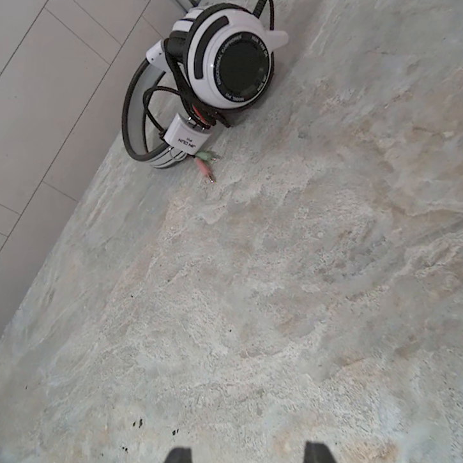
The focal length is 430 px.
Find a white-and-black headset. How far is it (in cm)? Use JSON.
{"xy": [214, 52], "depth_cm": 43.0}
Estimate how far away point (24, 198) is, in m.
0.684
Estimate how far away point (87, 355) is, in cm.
49.5
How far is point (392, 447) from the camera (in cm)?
26.4
